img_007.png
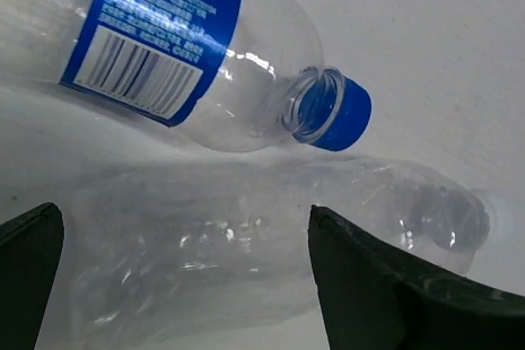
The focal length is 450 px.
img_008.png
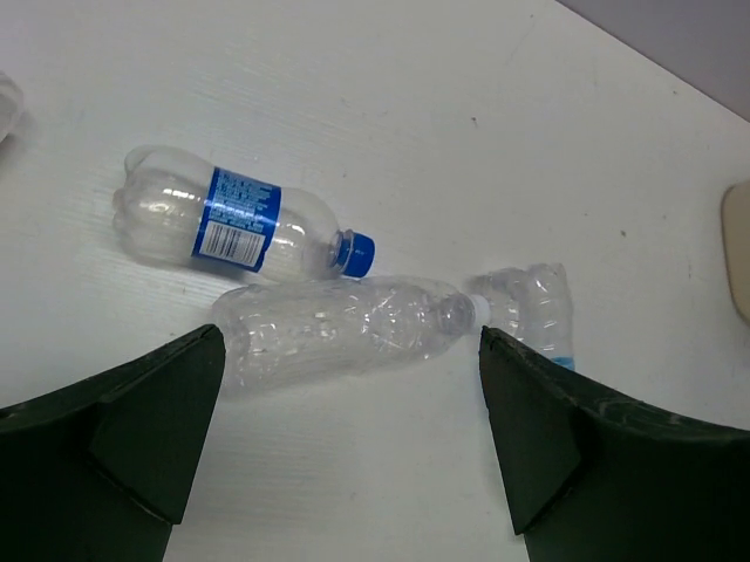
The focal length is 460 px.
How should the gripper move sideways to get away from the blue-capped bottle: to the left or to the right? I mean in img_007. right
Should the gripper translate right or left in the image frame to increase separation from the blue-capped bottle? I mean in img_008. right
